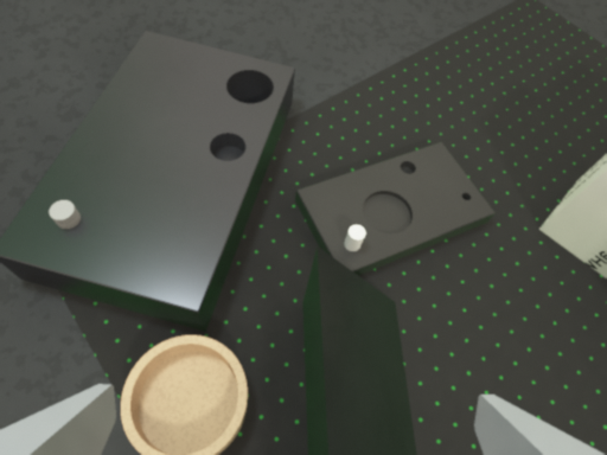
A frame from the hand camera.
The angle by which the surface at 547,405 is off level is 0°.
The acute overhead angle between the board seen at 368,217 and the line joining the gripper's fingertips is 26°.
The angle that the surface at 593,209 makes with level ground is 90°.
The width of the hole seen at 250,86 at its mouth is 1.1 inches.
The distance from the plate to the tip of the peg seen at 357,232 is 0.5 inches.
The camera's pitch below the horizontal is 60°.
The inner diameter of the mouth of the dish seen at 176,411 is 1.7 inches.
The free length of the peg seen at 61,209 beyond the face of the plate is 0.3 inches.
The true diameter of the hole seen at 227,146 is 0.7 inches.
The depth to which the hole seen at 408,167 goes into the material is 0.2 inches.
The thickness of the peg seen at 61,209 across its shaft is 0.4 inches.
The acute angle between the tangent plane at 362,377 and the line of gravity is 37°.
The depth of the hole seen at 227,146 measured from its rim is 0.4 inches.
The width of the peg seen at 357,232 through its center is 0.3 inches.
